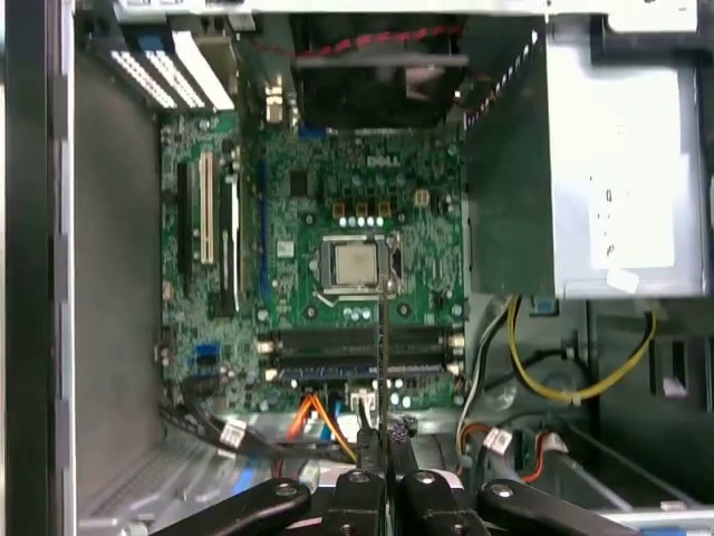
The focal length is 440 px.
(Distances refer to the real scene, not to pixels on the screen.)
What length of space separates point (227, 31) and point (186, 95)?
10.0 centimetres

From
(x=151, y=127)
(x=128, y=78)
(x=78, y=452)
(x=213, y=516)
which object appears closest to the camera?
(x=213, y=516)

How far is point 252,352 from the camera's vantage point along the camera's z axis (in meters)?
0.356

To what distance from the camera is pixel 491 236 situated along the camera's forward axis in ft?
1.050

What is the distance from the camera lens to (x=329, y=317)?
14.14 inches

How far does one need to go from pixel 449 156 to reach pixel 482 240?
7.9 cm

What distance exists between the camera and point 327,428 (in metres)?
0.320

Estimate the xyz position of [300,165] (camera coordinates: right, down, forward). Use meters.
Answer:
(-0.045, -0.089, 0.362)

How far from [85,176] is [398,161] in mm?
225

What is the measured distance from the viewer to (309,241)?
361 mm

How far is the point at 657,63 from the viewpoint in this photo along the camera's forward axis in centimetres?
22.4

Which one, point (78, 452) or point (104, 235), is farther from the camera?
point (104, 235)

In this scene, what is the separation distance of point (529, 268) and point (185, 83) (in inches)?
10.26

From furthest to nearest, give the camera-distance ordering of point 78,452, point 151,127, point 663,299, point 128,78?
point 151,127
point 128,78
point 663,299
point 78,452

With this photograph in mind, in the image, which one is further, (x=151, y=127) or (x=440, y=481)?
(x=151, y=127)

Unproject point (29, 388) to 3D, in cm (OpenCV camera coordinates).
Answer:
(-14.8, 5.2, 19.8)

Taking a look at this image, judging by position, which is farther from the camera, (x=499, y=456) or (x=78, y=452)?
(x=499, y=456)

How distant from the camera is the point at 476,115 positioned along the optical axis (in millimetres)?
341

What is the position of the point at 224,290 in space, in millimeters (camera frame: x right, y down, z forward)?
(-85, 11, 288)

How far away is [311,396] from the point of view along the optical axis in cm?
33.2

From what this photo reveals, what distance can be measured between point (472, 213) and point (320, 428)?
0.678 feet

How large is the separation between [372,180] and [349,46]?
150 millimetres

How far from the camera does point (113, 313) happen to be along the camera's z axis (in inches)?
11.35
